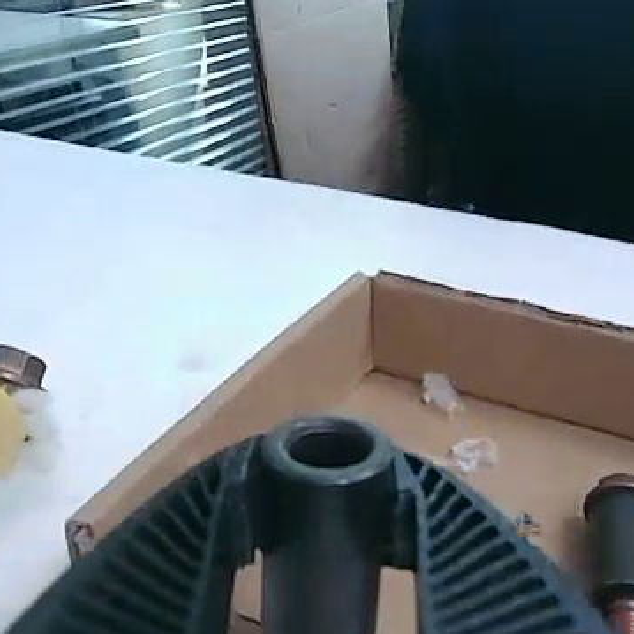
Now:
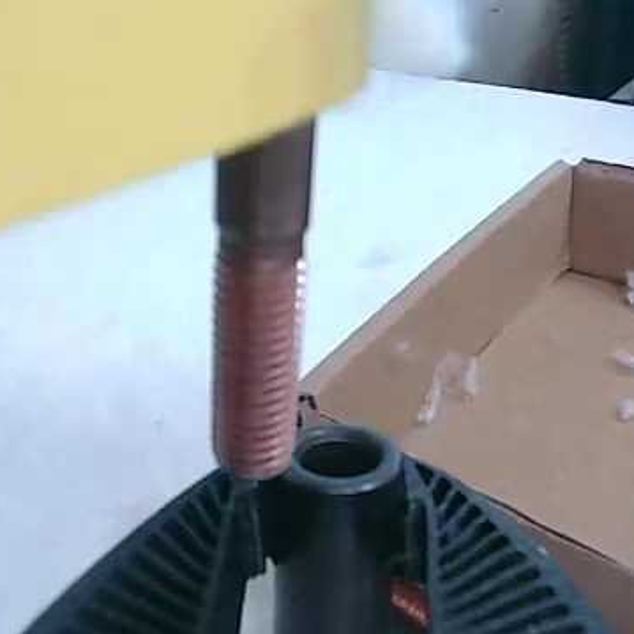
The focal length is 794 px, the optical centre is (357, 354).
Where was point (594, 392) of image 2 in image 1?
hidden
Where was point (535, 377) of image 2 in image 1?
hidden
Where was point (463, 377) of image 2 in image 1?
hidden
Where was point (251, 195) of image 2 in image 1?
moved
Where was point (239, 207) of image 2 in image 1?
moved
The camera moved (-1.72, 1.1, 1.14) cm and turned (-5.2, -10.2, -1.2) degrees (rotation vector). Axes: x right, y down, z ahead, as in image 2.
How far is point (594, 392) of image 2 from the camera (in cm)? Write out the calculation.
Match in image 1: hidden, so can't triangulate
Estimated depth ~ 25.2 cm
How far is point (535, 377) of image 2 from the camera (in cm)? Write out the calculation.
Match in image 1: hidden, so can't triangulate
Estimated depth ~ 25.8 cm
